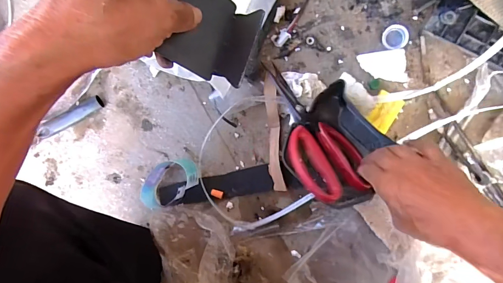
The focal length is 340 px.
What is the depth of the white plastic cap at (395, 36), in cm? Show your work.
Endpoints: (381, 37), (409, 37)
Physical size ≈ 3.8 cm
Size in the image = 409 - 381 = 28 px
Distance from the camera = focal length × physical size / size in the image = 340 × 3.8 / 28 = 46.1 cm
